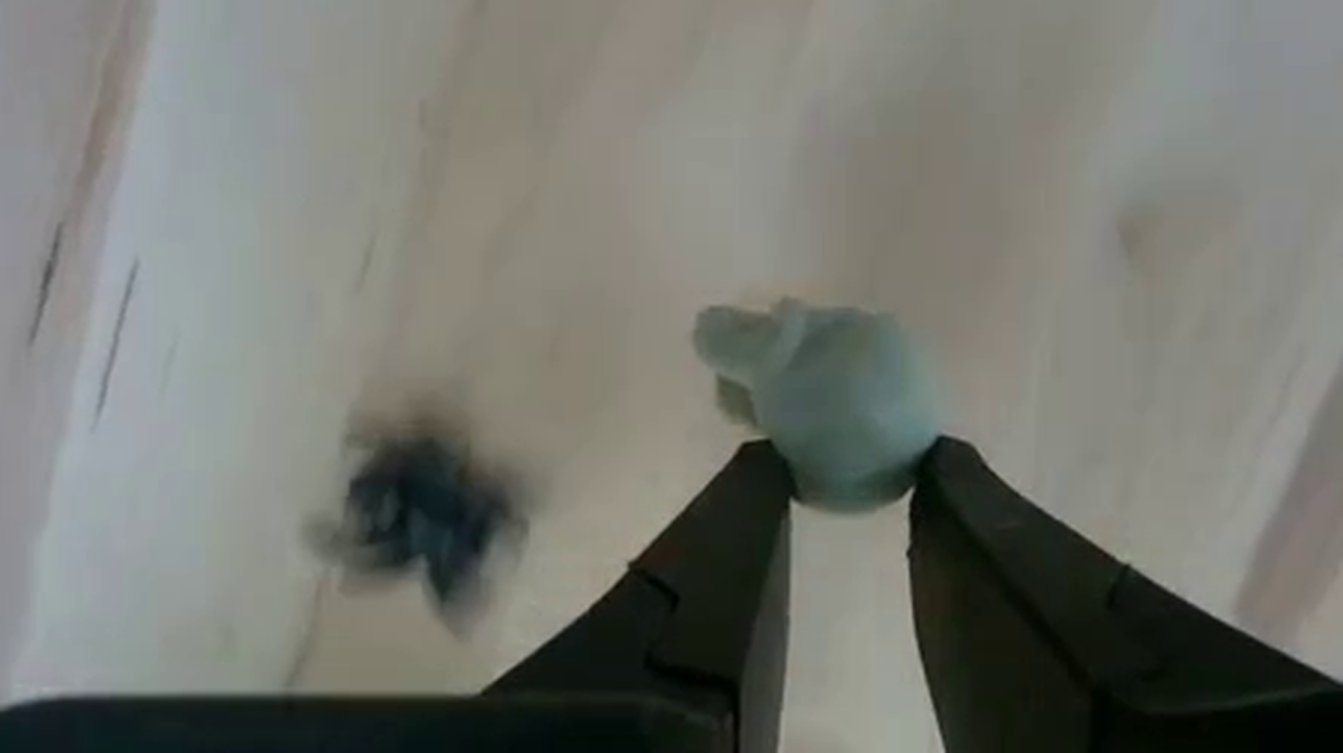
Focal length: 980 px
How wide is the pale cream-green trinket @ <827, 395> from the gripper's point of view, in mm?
The pale cream-green trinket @ <827, 395>: about 20 millimeters.
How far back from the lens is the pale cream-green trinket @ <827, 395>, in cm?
About 10.4 centimeters.
